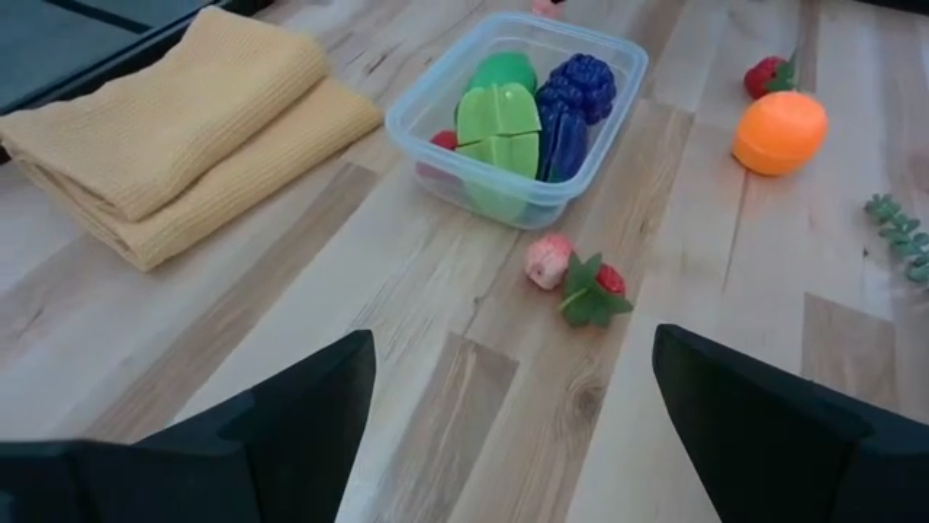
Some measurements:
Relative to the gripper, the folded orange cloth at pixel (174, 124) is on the left.
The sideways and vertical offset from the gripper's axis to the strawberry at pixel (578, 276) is 4.4cm to the right and 3.0cm down.
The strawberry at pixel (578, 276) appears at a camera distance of 23.6cm.
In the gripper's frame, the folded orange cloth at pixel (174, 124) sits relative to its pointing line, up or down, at 4.0cm up.
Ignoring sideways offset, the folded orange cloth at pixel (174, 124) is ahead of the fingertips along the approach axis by 20.5cm.
